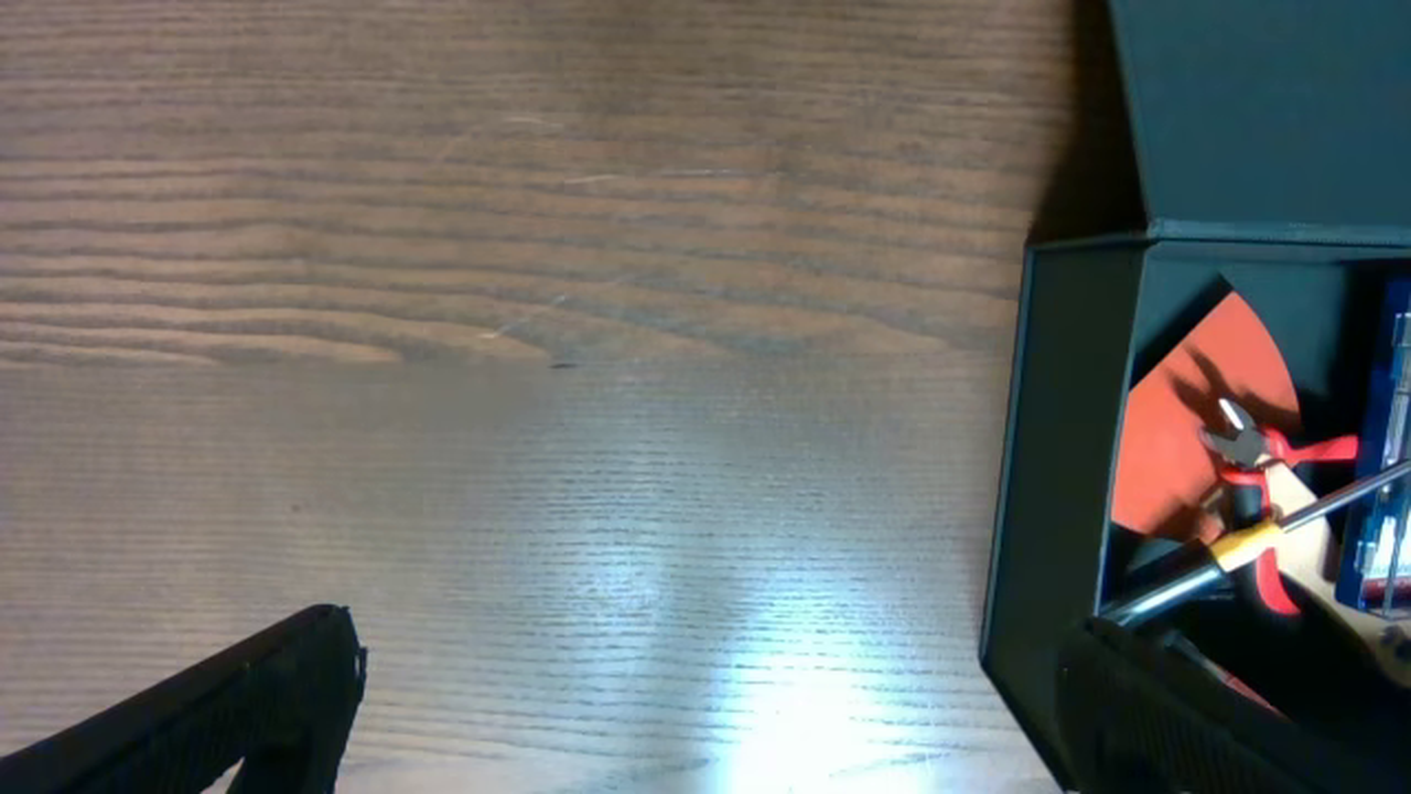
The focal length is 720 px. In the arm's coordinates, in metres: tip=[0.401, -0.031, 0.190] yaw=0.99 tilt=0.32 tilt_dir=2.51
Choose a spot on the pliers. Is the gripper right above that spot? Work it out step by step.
Pliers: pixel (1257, 448)
Spot straight below the gripper: (700, 415)
Offset right in the image ≈ 0.202 m
Offset up in the image ≈ -0.003 m
Image right, in the arm's axes = (cos(yaw), sin(yaw)) = (cos(0.99), sin(0.99)) = (0.549, 0.836)
Image up, in the arm's axes = (-sin(yaw), cos(yaw)) = (-0.836, 0.549)
Move = offset right * image right + offset up * image up = 0.202 * (0.549, 0.836) + (-0.003) * (-0.836, 0.549) = (0.113, 0.167) m
Goal = tip + move = (0.401, -0.031) + (0.113, 0.167) = (0.514, 0.136) m
Length of the move = sqrt(0.113^2 + 0.167^2) = 0.202 m
Lined up (within 0.02 m)? 0.202 >= 0.02, so no
